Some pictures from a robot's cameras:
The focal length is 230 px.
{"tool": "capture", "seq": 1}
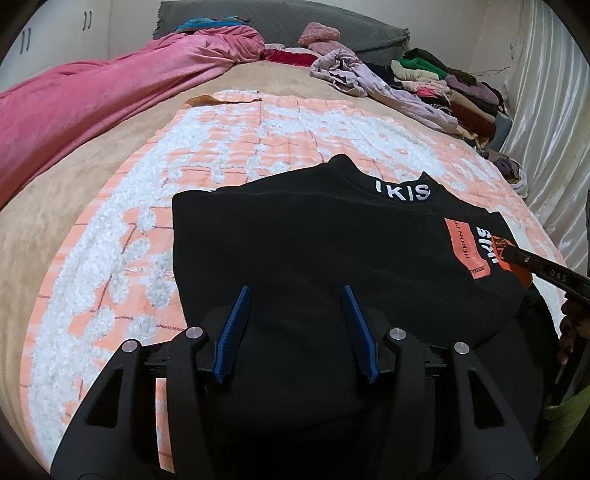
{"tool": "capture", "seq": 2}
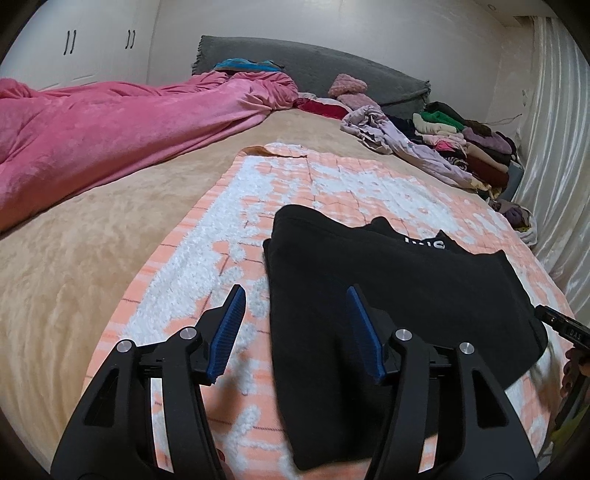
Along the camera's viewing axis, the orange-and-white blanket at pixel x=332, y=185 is 420 millimetres out.
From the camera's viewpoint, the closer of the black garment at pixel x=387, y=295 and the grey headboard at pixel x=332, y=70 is the black garment.
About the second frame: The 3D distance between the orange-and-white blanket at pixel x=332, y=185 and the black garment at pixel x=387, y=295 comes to 279 millimetres.
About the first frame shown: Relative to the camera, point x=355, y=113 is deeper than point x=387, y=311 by 326 millimetres.
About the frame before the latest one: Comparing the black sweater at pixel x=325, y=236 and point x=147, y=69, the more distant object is point x=147, y=69.
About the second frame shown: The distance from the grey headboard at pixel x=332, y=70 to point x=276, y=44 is 560 millimetres.
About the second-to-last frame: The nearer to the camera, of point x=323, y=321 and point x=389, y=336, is point x=389, y=336.
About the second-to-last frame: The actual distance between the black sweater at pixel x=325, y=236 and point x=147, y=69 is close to 567 millimetres.
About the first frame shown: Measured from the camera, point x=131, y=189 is 173 millimetres away.
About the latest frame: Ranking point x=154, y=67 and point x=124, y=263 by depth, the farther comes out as point x=154, y=67.
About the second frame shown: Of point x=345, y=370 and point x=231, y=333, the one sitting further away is point x=345, y=370.
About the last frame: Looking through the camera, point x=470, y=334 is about 157 millimetres away.
